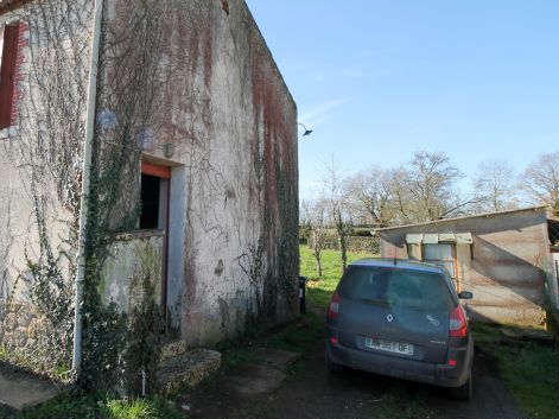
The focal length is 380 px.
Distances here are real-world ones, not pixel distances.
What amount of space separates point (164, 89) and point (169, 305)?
10.9 feet

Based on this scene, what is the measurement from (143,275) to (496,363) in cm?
626

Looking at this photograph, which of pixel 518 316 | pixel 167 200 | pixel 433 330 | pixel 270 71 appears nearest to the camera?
pixel 433 330

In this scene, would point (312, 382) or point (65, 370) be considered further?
point (312, 382)

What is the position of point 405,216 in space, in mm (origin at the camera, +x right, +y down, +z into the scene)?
(10613, 533, 35224)

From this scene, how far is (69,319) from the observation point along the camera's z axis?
4372 millimetres

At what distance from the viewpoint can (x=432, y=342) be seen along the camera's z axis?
4892 millimetres

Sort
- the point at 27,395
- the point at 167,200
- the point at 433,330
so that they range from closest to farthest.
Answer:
the point at 27,395 → the point at 433,330 → the point at 167,200

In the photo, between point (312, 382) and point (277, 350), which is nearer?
point (312, 382)

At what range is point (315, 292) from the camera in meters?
14.5

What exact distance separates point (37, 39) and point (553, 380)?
9.05 m

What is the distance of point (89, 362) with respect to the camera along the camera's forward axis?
14.0 ft

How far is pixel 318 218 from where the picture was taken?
23406 millimetres

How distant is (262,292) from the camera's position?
850cm

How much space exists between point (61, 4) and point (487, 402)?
25.7 ft

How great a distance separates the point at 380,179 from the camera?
38418 mm

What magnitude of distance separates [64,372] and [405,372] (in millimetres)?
4031

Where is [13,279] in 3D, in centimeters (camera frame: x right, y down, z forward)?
(-362, 96, 484)

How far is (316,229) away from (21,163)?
16.1m

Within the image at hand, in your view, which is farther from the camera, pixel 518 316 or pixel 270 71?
pixel 518 316

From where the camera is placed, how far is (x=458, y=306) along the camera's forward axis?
516cm

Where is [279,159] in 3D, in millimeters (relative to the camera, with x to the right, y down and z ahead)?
(-45, -1306, 10034)

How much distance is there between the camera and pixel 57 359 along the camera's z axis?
4404mm
